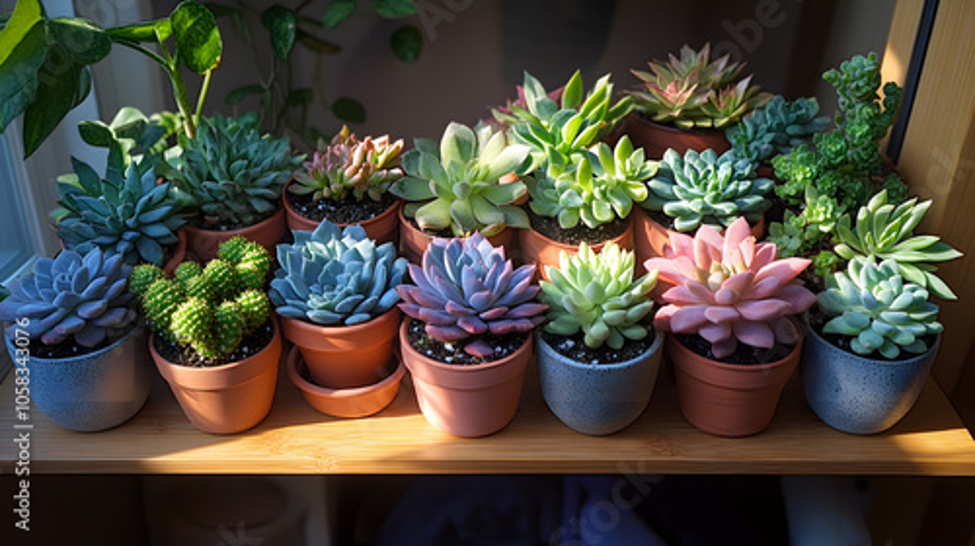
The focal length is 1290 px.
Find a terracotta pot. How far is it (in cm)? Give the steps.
Location: (467, 389)
Endpoints: (414, 381), (519, 396)
Size in pixels = sqrt((519 - 414)^2 + (396 - 381)^2) = 106 px
Real size: about 7.3 cm
Distance = focal length * real size / size in pixels = 1290 * 7.3 / 106 = 88.8 cm
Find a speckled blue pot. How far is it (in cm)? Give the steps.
Location: (860, 385)
Endpoints: (802, 377), (919, 392)
Size in pixels = sqrt((919 - 802)^2 + (392 - 377)^2) = 118 px
Real size: about 8.2 cm
Distance = focal length * real size / size in pixels = 1290 * 8.2 / 118 = 89.6 cm
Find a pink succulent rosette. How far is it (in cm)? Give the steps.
Location: (730, 289)
Endpoints: (644, 264), (806, 309)
Size in pixels = sqrt((806 - 644)^2 + (309 - 264)^2) = 168 px
Real size: about 11.4 cm
Distance = focal length * real size / size in pixels = 1290 * 11.4 / 168 = 87.5 cm
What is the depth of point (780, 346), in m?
0.893
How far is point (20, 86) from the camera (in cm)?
85.7
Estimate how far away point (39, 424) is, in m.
0.925
